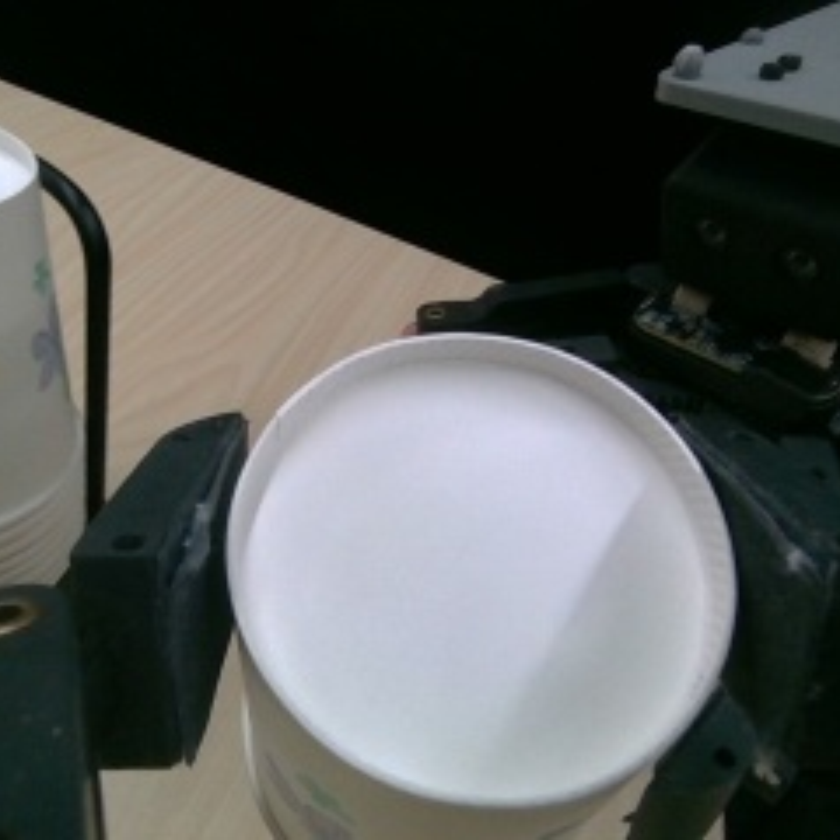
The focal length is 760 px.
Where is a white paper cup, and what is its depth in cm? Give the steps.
Pixel: (481, 572)
Edges: (232, 588), (733, 588)
Apparent size = 733 - 232 = 501 px
True size ≈ 5.1 cm
Distance = focal length × true size / apparent size = 760 × 5.1 / 501 = 7.7 cm
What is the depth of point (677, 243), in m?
0.173
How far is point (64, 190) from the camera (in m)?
0.184
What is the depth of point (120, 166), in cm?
48.7
